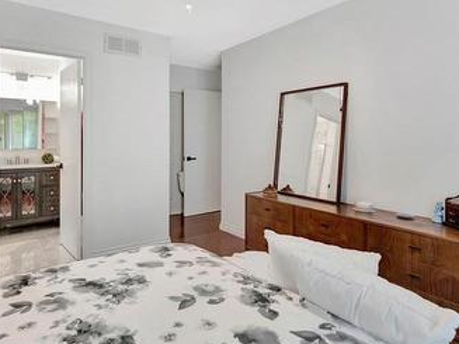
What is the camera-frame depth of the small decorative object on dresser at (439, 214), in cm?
202.7
